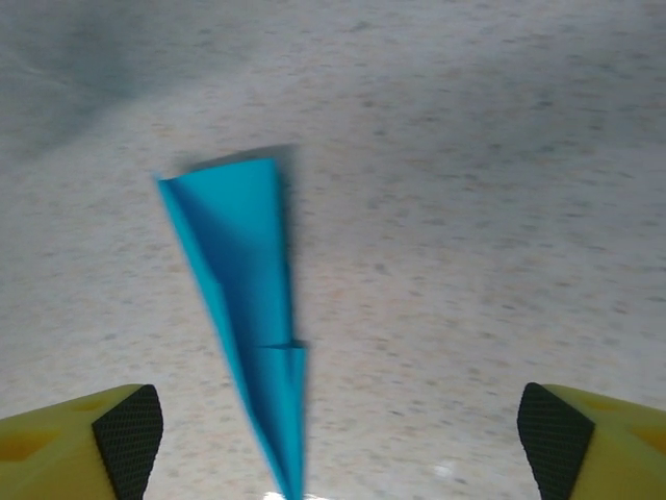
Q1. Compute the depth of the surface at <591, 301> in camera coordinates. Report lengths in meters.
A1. about 0.163 meters

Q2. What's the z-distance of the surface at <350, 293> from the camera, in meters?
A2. about 0.204 meters

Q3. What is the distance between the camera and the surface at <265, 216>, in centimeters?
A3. about 21.4 centimeters

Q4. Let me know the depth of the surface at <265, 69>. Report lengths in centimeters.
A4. about 23.7 centimeters

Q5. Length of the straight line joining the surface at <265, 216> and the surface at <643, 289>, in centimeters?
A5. about 16.9 centimeters

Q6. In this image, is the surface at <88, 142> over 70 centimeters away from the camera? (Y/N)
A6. N

